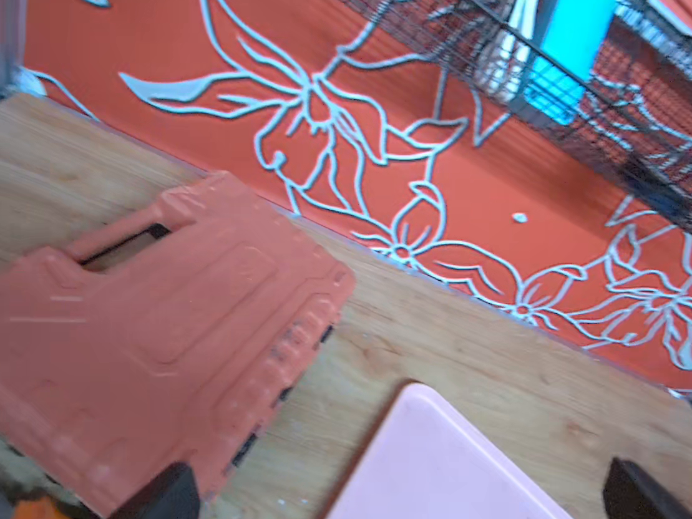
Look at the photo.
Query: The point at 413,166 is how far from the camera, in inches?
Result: 21.0 in
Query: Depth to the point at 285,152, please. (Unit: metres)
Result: 0.536 m
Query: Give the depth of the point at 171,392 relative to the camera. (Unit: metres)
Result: 0.291 m
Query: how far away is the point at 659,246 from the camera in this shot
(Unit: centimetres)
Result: 57.4 cm
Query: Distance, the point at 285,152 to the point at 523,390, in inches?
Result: 16.8 in
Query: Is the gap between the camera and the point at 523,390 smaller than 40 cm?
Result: no
